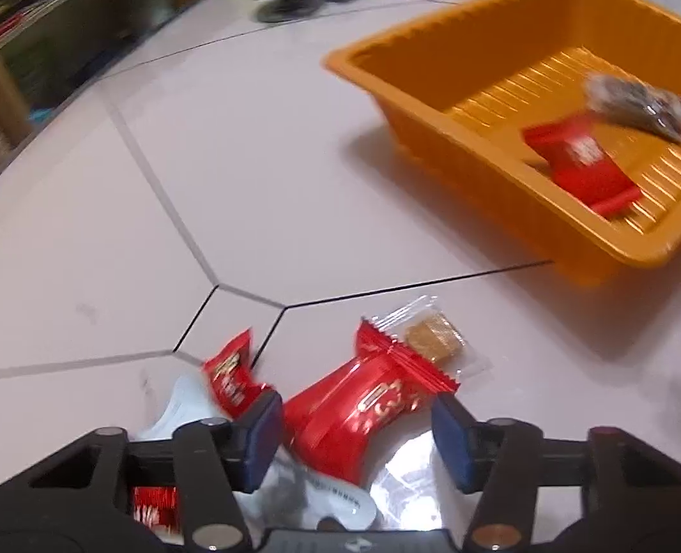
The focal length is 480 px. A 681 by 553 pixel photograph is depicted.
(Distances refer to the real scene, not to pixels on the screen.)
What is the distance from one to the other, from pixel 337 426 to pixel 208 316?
0.107 m

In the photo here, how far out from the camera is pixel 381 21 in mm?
438

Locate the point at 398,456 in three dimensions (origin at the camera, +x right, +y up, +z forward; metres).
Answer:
(0.024, -0.076, 0.190)

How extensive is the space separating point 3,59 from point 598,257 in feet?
4.569

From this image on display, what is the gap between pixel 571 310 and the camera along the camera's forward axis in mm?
217

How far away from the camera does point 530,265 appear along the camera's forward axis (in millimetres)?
237

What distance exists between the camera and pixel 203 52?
46.2 cm

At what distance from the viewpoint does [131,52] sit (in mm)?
519

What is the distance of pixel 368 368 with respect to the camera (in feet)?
0.615

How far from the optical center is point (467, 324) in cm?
22.3

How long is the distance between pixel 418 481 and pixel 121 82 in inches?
19.59

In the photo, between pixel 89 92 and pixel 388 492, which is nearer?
pixel 388 492

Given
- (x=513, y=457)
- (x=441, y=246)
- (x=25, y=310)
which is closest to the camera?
(x=513, y=457)

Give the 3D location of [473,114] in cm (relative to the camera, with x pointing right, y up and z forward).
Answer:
(9.3, 11.5, 31.5)

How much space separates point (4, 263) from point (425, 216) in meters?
0.322

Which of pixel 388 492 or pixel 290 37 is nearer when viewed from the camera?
pixel 388 492

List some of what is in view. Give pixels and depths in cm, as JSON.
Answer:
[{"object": "counter", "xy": [306, 168], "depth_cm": 30.9}]

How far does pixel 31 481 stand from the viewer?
0.066 metres
